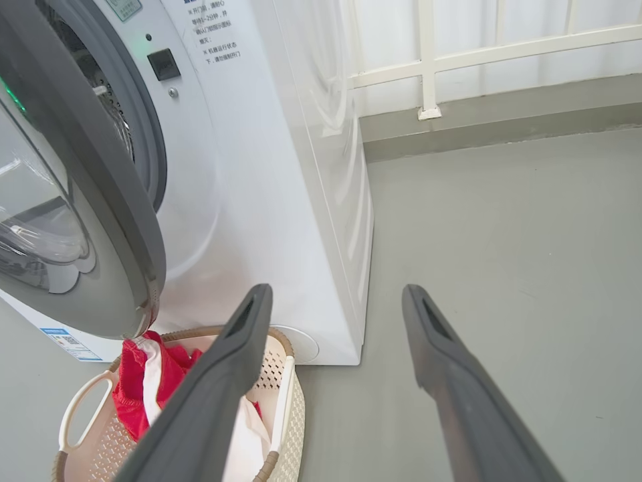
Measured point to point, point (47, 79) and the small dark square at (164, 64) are 128mm apart.
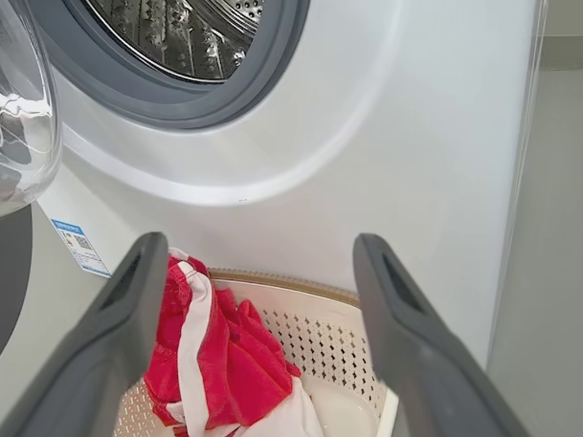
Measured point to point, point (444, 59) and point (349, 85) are 71mm apart.
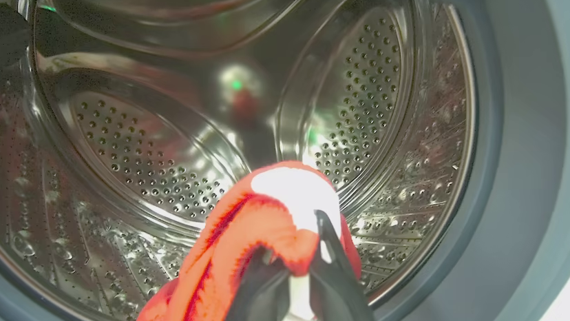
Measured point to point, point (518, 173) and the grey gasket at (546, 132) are 25mm apart.
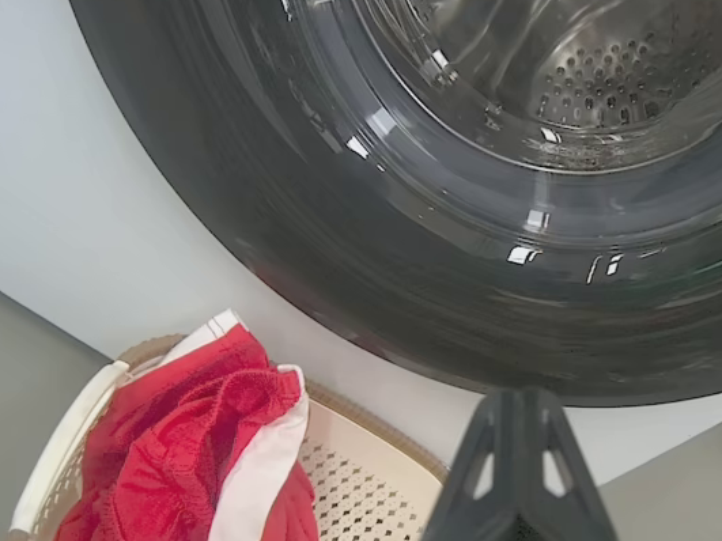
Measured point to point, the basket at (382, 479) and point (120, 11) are 362mm apart.
